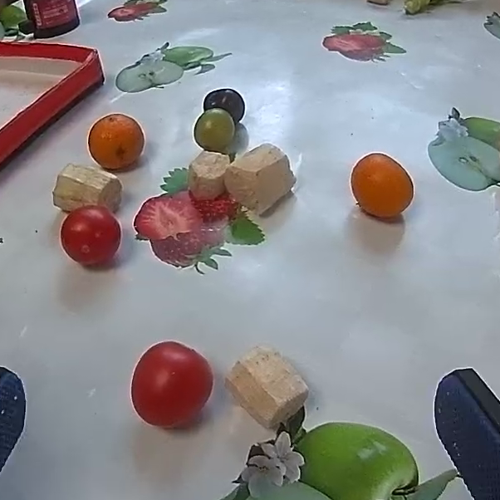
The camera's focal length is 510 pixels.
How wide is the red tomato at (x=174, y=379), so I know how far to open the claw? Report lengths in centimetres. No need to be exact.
3

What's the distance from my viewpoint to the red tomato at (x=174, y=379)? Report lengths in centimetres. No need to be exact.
19

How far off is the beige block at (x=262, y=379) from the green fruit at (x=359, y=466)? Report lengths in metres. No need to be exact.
0.05

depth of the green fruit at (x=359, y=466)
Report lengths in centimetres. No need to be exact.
18

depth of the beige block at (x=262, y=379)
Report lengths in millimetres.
187

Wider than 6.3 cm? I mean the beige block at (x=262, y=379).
No.

